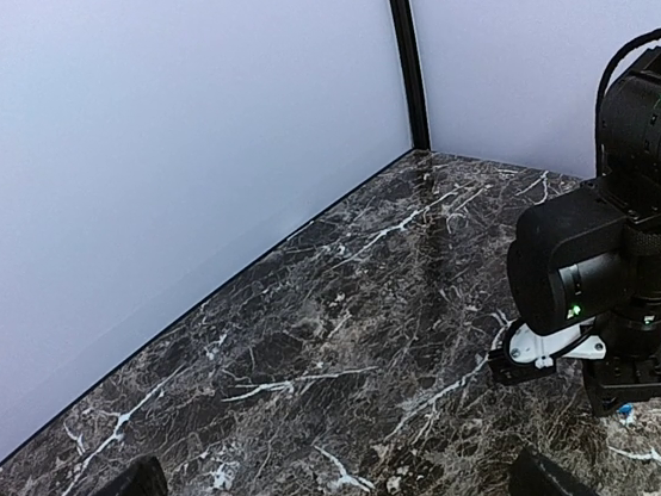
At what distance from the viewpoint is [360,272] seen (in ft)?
1.809

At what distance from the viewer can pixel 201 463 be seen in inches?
13.79

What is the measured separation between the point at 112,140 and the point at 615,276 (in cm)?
52.3

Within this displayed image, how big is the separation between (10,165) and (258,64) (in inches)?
14.97

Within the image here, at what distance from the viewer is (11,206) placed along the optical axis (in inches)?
14.67

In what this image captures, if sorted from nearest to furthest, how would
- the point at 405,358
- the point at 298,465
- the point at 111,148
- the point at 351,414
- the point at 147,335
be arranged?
the point at 298,465 → the point at 351,414 → the point at 405,358 → the point at 111,148 → the point at 147,335

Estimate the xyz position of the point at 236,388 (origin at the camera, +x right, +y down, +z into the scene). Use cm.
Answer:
(-10.3, 15.4, 42.6)

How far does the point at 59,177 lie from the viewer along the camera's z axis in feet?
1.346

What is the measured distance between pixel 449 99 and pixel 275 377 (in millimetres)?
696

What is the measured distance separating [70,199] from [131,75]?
0.172m

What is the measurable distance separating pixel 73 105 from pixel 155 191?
162 millimetres

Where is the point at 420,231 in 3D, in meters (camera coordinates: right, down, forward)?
(0.134, -0.024, 0.599)

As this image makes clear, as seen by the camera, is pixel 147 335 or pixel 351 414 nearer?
pixel 351 414

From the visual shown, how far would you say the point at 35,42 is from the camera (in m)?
0.343

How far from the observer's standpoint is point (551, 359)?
0.266 m

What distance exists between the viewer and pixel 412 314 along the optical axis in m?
0.463

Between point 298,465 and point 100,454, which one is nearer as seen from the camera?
point 298,465

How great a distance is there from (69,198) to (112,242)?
8.4cm

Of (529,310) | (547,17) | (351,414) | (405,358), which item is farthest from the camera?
(547,17)

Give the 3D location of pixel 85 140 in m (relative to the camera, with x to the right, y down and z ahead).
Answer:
(-0.296, -0.133, 0.425)

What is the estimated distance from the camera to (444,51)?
77.5 cm

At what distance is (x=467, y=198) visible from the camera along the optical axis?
0.652 m

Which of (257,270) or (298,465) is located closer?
(298,465)
